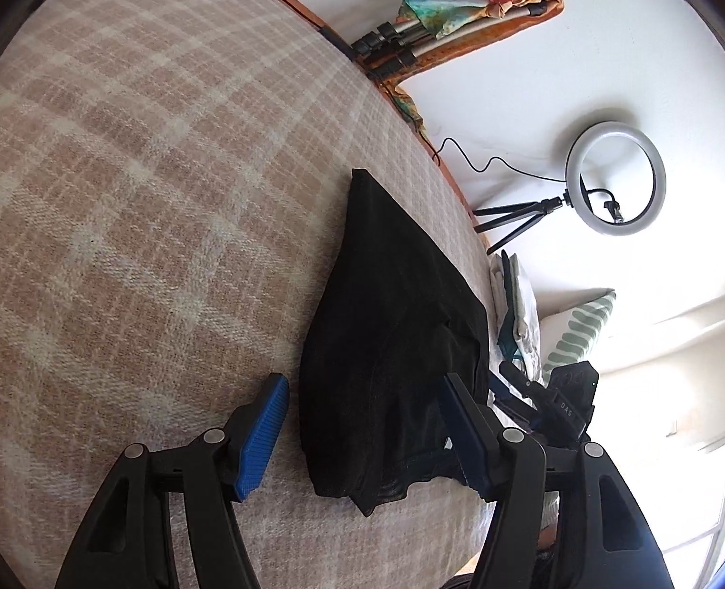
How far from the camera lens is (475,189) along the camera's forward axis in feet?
1.849

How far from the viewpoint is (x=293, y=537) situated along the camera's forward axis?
96 millimetres

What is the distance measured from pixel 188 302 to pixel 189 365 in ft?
0.078

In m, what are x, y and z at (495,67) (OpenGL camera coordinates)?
(0.211, 0.366, -0.327)

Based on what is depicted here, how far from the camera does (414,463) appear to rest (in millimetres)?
158

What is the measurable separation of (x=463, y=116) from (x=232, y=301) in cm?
50.0

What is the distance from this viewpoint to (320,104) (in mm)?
207

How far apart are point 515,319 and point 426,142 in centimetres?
33.9

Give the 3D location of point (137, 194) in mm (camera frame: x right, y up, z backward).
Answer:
(-89, 40, -86)

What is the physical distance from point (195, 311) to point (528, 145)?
59.0 cm

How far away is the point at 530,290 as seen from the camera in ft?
1.853

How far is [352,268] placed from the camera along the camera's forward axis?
0.517 feet

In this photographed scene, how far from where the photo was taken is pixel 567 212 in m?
0.561

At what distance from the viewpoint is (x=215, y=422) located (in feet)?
0.302

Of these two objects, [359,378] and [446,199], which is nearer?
[359,378]

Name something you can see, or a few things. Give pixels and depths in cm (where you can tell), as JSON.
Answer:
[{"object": "black garment", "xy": [389, 338]}, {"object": "tripod", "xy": [612, 181]}, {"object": "checked beige blanket", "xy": [154, 199], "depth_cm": 9.2}, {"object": "striped pillow", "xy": [578, 333], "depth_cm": 80.1}]

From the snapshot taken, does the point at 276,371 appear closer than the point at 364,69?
Yes

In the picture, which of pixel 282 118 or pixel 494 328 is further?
pixel 494 328
